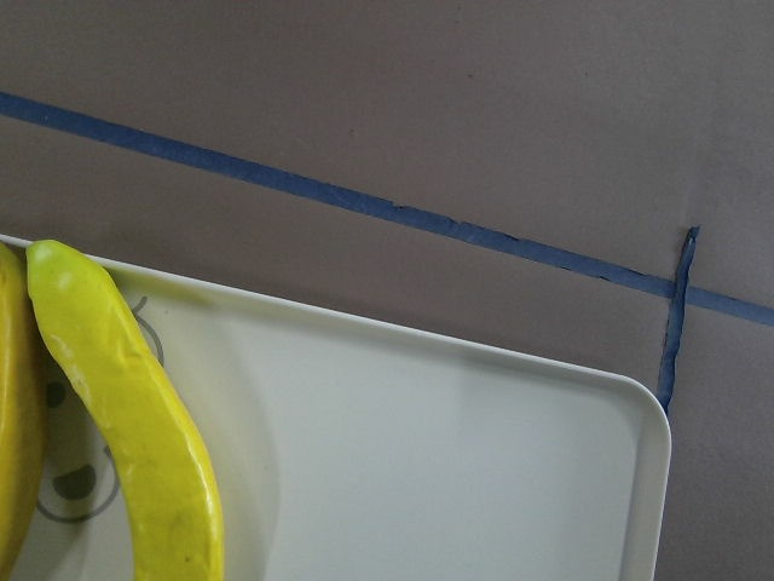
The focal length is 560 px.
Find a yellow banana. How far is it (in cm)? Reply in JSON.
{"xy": [22, 396], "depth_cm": 20.7}
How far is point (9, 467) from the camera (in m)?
0.201
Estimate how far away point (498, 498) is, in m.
0.277
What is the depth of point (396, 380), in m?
0.271
